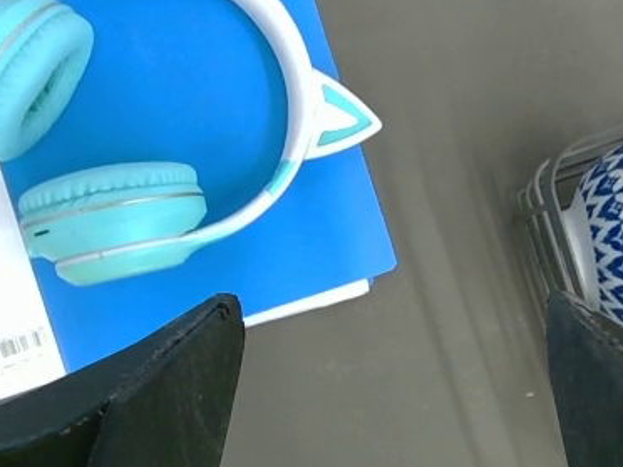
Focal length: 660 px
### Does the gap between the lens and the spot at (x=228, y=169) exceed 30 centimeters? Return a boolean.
True

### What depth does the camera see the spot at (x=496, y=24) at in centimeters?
41.1 centimeters

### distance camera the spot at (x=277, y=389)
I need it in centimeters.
39.9 centimeters

